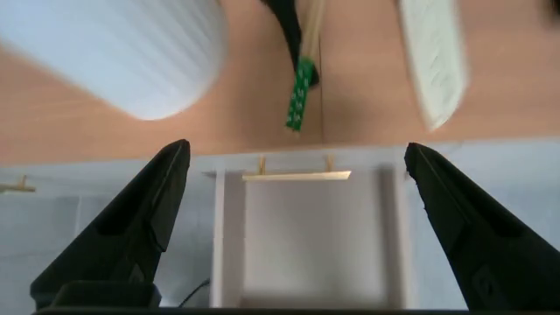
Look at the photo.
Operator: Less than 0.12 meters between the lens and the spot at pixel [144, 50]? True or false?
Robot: false
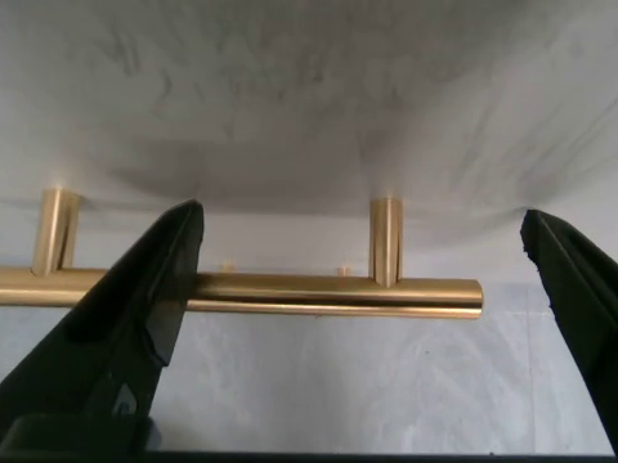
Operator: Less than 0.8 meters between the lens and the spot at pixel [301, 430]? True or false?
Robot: true
